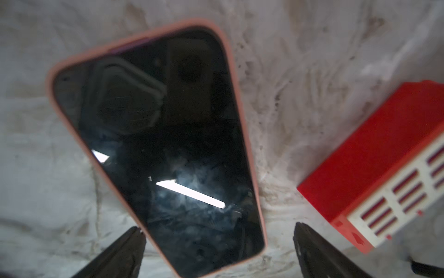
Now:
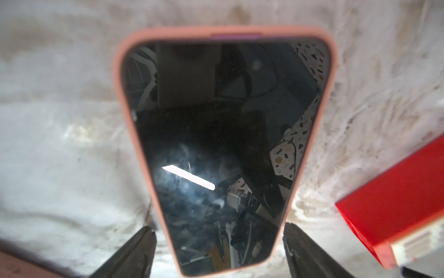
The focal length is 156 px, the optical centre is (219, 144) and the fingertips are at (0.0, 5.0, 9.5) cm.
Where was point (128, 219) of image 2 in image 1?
[79, 218]
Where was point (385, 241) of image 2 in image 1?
[339, 215]
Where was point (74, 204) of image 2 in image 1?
[20, 205]
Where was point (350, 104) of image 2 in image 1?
[269, 81]
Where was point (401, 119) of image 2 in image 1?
[331, 92]
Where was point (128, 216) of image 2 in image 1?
[78, 214]
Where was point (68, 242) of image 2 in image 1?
[22, 249]
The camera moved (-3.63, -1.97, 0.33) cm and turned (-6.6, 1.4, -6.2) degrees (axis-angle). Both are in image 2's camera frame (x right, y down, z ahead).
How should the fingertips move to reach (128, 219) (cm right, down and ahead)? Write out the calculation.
Same point in image 1: (79, 218)
Lens distortion: small
Without the rotation = (79, 218) rotated by (6.6, -1.4, 6.2) degrees = (72, 183)
Shift in x = 72 - 128 = -56 px
Pixels from centre = 72 - 219 = -147 px
Depth = (focal length * move right - pixels from centre * move ahead) / shift = (156 * (-3.63) - (-147) * 0.33) / (-56) = (-566.28 - (-48.51)) / (-56) = -517.77 / (-56) = 9.2 cm
Right of the camera ≈ -5.4 cm
Down from the camera ≈ 4.2 cm
Offset = (right, down, depth) - fingertips = (-5.4, 4.2, 9.2) - (0.0, 5.0, 9.5) = (-5.4, -0.8, -0.3) cm
Would the fingertips close on that exact spot? no
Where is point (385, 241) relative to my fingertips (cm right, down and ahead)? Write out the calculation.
Same point in image 1: (339, 215)
Lens distortion: small
Without the rotation = (339, 215) rotated by (6.6, -1.4, 6.2) degrees = (321, 205)
Shift in x = 321 - 385 = -64 px
Pixels from centre = 321 - 219 = 102 px
Depth = (focal length * move right - pixels from centre * move ahead) / shift = (156 * (-3.63) - 102 * 0.33) / (-64) = (-566.28 - 33.66) / (-64) = -599.94 / (-64) = 9.4 cm
Right of the camera ≈ 10.0 cm
Down from the camera ≈ 5.4 cm
Offset = (right, down, depth) - fingertips = (10.0, 5.4, 9.4) - (0.0, 5.0, 9.5) = (10.0, 0.4, -0.1) cm
Would the fingertips close on that exact spot? no
